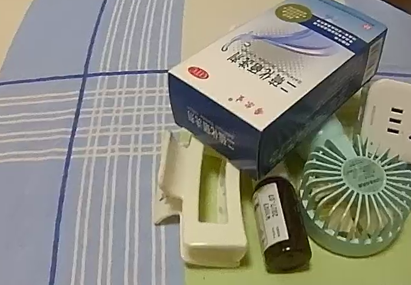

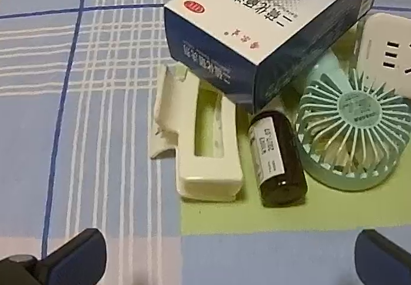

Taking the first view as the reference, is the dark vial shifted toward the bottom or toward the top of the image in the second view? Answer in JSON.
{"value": "toward the top"}
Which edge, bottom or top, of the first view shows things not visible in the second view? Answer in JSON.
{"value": "top"}
